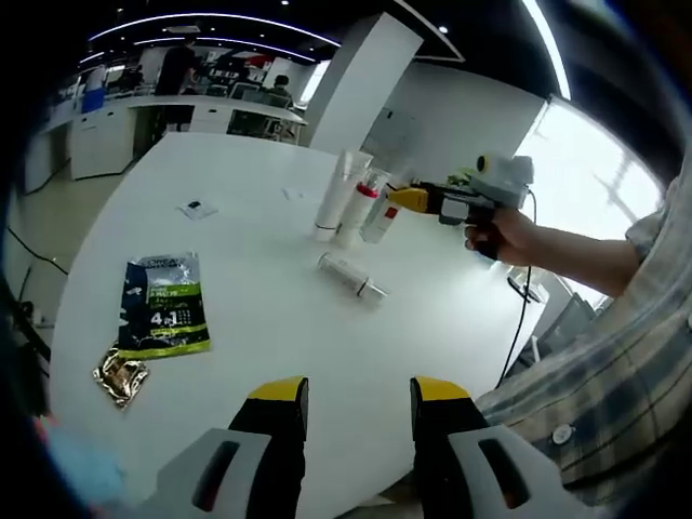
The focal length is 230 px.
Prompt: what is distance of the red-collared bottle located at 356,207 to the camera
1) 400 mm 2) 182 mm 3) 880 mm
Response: 1

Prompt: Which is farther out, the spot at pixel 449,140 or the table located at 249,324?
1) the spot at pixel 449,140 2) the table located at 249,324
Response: 1

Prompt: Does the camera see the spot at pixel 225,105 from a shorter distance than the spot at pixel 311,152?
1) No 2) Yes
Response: 1

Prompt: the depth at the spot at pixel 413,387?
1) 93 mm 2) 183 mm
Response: 1

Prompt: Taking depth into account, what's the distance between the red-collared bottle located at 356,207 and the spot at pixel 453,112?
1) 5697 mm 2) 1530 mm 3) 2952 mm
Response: 3

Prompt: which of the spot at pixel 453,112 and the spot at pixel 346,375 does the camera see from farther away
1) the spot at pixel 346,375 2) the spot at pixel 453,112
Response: 2

